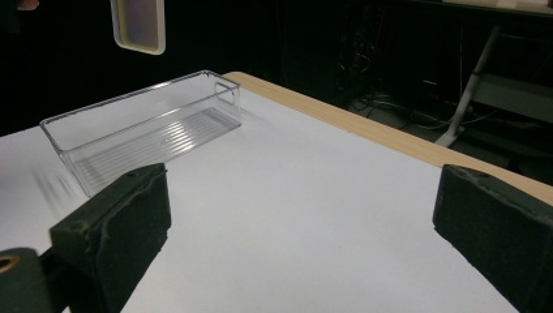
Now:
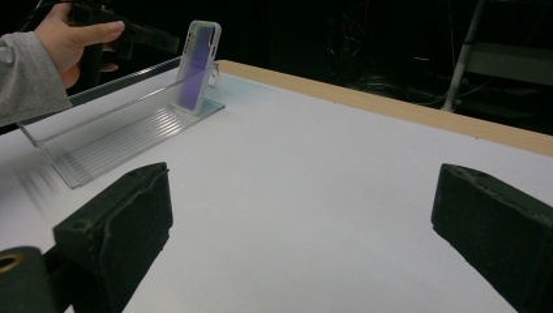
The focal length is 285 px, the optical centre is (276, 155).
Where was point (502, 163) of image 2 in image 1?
hidden
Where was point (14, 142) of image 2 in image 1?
[32, 141]
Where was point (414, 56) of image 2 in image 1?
[422, 79]
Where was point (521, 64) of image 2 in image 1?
[526, 99]
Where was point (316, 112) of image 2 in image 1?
[330, 141]
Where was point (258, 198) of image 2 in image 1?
[272, 227]
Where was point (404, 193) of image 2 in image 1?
[413, 236]
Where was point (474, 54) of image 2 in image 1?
[481, 84]
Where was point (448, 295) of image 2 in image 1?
out of view
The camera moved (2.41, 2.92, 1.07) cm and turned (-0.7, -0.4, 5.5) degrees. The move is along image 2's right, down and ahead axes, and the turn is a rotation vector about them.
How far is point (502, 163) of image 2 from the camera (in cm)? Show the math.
Same point in image 1: hidden, so can't triangulate
Depth ≈ 31.2 cm
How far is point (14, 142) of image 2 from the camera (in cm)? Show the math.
Same point in image 1: (32, 141)
Lens distortion: small
Corrected for the turn = (32, 141) rotated by (0.7, 0.4, -5.5) degrees = (35, 161)
Shift in x = 35 − 14 = 21 px
Pixels from centre = 35 − 276 = -241 px
Depth = (focal length × move right − pixels from centre × move ahead) / shift = (285 × 2.41 − (-241) × 1.07) / 21 = (686.85 − (-257.87)) / 21 = 944.72 / 21 = 45.0 cm
